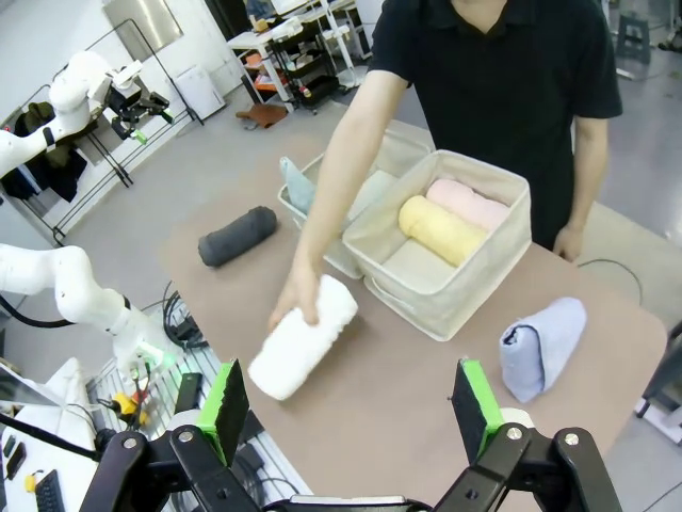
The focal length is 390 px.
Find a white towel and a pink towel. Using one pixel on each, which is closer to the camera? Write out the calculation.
White towel: at (296, 346), depth ≈ 61.4 cm
Pink towel: at (458, 197), depth ≈ 70.8 cm
Depths: 61.4 < 70.8
Answer: white towel
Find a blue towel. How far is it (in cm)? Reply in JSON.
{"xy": [536, 347], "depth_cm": 43.4}
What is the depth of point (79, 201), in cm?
367.5
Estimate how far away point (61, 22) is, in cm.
256.7
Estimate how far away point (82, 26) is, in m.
2.751
